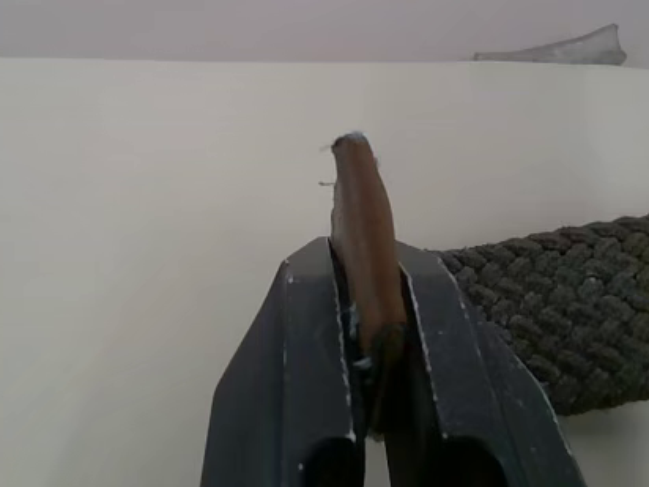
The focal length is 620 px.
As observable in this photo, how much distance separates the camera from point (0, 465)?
9.7 centimetres

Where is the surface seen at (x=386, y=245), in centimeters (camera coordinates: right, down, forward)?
(0.8, 0.0, 7.8)

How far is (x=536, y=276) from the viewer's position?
97 millimetres

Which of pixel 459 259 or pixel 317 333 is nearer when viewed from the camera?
pixel 317 333

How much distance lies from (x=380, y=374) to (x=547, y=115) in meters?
0.091

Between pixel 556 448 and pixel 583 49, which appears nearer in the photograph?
pixel 556 448

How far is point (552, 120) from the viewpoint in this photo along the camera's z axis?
0.454 ft

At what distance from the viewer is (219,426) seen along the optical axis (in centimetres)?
6.2

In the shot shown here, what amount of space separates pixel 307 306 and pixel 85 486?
0.169 feet

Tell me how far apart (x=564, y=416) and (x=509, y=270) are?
2.3cm

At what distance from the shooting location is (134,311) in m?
0.113

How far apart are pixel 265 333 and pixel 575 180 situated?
0.081 meters

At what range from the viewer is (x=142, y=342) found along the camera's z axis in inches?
4.27

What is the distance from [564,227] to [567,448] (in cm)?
5.1

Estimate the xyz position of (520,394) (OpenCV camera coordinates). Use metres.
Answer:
(0.020, 0.016, 0.065)

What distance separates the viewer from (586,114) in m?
0.139

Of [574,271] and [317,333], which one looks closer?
[317,333]

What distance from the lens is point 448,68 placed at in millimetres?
153

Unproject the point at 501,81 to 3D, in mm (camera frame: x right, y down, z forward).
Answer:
(42, -39, 149)

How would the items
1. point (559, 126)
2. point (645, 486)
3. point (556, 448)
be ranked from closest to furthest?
point (556, 448)
point (645, 486)
point (559, 126)

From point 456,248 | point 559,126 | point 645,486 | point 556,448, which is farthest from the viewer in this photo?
point 559,126

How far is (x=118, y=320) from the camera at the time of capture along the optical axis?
11.2 cm
